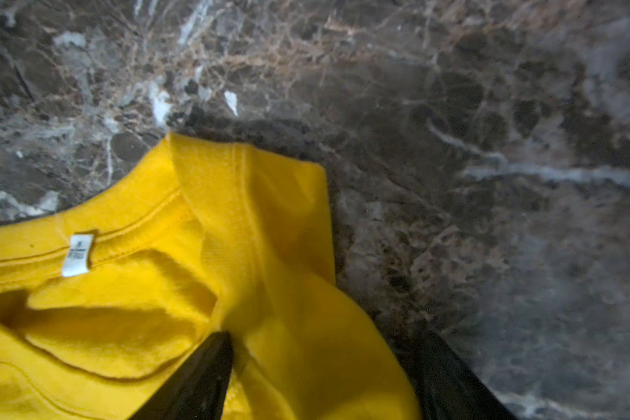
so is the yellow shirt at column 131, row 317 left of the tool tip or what Yes.
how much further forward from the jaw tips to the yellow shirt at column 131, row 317 Around 1.5 cm.
